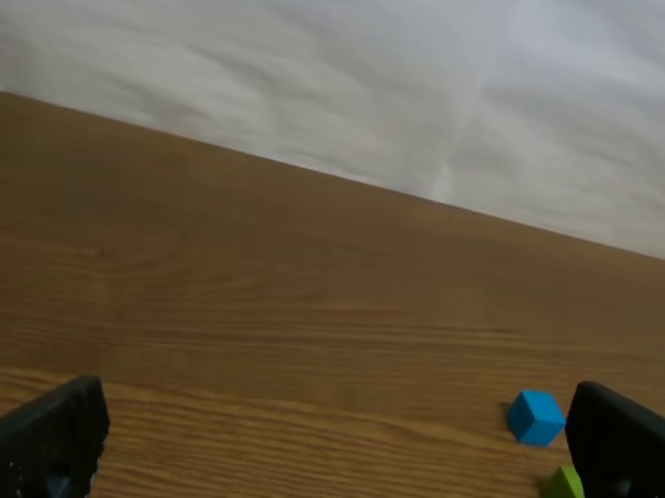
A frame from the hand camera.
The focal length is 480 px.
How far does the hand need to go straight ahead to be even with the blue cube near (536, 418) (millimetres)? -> 177 millimetres
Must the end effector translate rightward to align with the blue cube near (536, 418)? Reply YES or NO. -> YES
